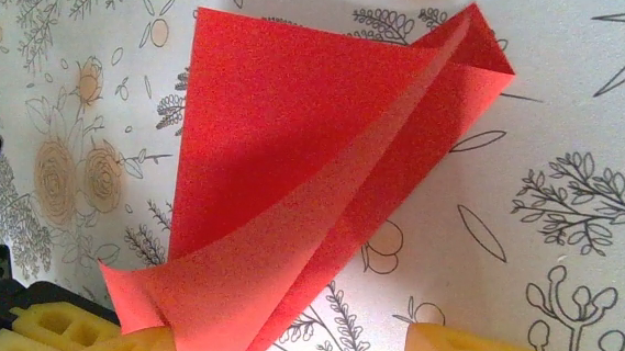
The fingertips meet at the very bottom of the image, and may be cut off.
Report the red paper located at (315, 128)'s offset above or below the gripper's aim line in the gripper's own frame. 1.5in up
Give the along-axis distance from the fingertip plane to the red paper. 1.3in
